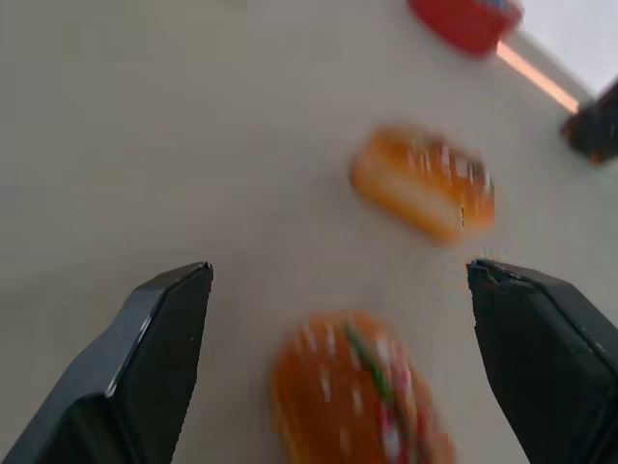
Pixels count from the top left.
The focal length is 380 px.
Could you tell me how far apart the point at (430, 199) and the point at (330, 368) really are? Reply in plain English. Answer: Taking depth into account, the point at (430, 199) and the point at (330, 368) are 10.8 cm apart.
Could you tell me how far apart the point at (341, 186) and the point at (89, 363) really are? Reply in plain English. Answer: Taking depth into account, the point at (341, 186) and the point at (89, 363) are 16.5 cm apart.
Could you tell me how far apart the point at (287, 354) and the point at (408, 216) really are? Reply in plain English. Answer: Taking depth into account, the point at (287, 354) and the point at (408, 216) are 11.1 cm apart.
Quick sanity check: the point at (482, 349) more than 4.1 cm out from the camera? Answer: yes
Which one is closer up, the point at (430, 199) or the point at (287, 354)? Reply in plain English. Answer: From the camera's viewpoint, the closer of the point at (430, 199) and the point at (287, 354) is the point at (287, 354).
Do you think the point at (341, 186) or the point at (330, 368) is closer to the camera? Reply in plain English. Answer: Between the point at (341, 186) and the point at (330, 368), the lens is nearest to the point at (330, 368).
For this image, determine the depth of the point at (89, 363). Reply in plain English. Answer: In camera coordinates, the point at (89, 363) has a depth of 6.1 cm.
